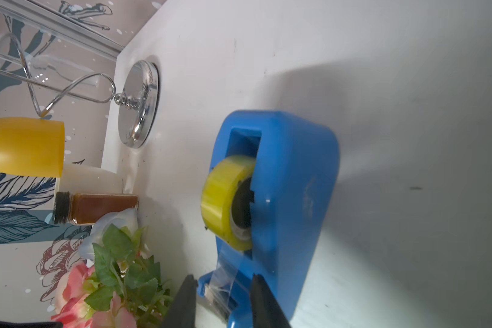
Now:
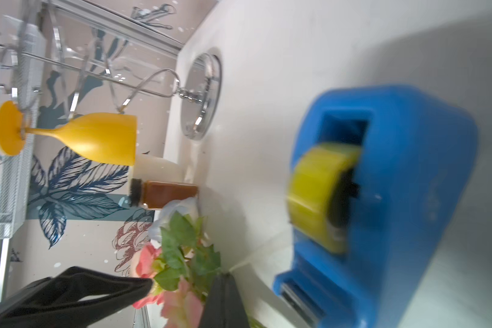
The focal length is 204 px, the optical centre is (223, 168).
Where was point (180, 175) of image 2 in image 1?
[119, 185]
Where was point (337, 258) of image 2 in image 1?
[246, 254]
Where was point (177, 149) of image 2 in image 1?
[116, 158]
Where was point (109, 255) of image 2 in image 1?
[32, 282]
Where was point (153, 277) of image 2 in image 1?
[84, 300]
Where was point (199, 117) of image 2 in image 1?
[138, 124]
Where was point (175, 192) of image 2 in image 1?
[113, 203]
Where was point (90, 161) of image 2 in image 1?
[2, 173]
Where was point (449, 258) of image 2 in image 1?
[328, 244]
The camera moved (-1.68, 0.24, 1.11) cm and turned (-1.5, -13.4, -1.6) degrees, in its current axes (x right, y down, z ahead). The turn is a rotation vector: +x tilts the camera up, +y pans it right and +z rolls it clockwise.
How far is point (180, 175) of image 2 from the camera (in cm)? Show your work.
Same point in image 1: (119, 185)
Lens distortion: small
Without the rotation = (119, 185) rotated by (1.5, 13.4, 1.6) degrees = (173, 176)
Disparity in x = 173 - 180 = -7 px, too small to triangulate
Estimated depth ≈ 42.2 cm
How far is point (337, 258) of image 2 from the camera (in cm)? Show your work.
Same point in image 1: (246, 254)
Lens distortion: small, but non-square pixels can throw off triangulation
Estimated depth ≈ 10.1 cm
